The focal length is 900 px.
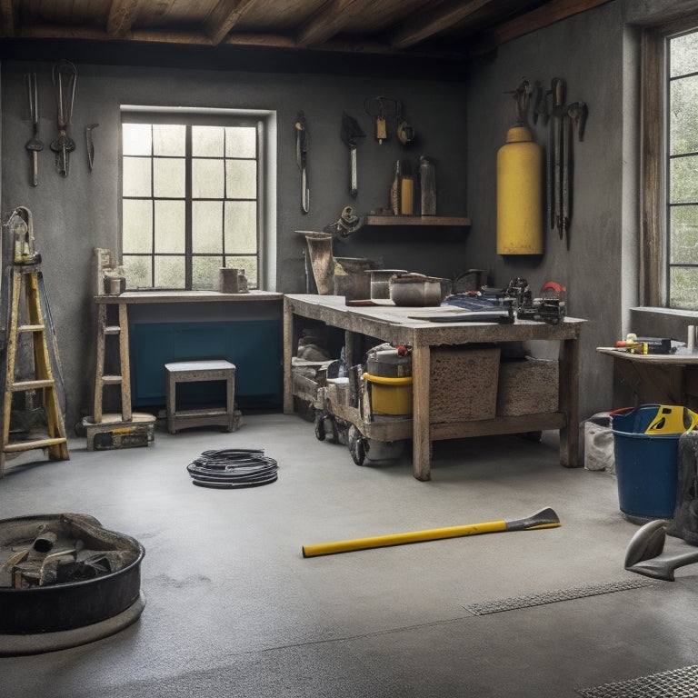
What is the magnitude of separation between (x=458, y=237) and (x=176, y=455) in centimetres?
343

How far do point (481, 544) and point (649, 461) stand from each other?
90 centimetres

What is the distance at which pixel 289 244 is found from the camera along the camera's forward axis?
7.64m

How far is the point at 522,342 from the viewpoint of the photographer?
6.05m

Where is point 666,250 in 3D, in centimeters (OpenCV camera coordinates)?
(209, -65, 593)

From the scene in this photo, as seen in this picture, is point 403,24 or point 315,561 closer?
point 315,561

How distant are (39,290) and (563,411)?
341 cm

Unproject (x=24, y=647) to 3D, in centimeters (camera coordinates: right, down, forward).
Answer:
(-107, 98, 297)

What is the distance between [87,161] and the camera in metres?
7.03

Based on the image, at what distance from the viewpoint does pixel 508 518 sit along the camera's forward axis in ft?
14.6

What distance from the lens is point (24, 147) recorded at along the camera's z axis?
22.5 ft

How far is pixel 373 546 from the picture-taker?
158 inches

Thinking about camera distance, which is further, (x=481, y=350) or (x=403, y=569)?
(x=481, y=350)

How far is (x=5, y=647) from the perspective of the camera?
2.97 metres

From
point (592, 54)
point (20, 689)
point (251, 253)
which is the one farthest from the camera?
point (251, 253)

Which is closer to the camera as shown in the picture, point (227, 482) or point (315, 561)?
point (315, 561)

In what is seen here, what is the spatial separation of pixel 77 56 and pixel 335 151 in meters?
2.19

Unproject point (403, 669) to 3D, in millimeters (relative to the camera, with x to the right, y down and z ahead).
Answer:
(169, 1000, 2814)

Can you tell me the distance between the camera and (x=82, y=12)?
6496 mm

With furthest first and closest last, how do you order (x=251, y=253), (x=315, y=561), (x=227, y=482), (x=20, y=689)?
(x=251, y=253)
(x=227, y=482)
(x=315, y=561)
(x=20, y=689)

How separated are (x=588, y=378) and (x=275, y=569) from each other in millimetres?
3378

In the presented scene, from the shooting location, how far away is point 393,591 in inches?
137

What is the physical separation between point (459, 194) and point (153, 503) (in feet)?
14.5
